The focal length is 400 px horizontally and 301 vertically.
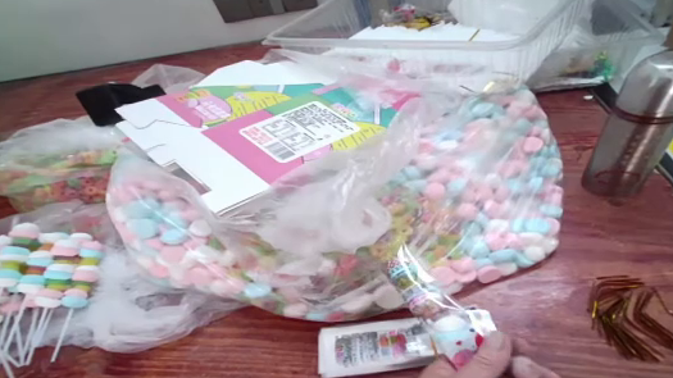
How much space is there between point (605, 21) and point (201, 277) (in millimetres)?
806

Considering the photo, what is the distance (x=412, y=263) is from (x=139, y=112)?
0.41 meters

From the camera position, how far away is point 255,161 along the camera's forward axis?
0.45 metres

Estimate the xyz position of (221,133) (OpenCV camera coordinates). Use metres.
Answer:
(-0.130, -0.082, 0.479)

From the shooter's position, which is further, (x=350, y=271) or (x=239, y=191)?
(x=239, y=191)

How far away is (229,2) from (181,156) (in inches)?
33.48

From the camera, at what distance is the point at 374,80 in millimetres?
487

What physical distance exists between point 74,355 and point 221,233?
27.4cm

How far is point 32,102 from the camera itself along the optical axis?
1.11 m

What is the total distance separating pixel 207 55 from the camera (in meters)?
1.15

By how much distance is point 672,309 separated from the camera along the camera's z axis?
0.34 m

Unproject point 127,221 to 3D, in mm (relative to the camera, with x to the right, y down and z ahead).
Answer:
(-226, 49, 451)

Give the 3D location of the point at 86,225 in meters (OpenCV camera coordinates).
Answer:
(-0.324, 0.066, 0.544)

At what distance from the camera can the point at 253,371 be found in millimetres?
382

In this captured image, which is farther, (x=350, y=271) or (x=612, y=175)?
(x=612, y=175)

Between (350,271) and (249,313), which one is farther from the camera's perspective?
(249,313)

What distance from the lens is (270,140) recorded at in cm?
46.9

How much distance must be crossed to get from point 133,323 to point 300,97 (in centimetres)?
39.9

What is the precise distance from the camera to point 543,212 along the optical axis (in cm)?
42.5

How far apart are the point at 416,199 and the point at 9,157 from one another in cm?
60.7

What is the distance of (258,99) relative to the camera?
534mm
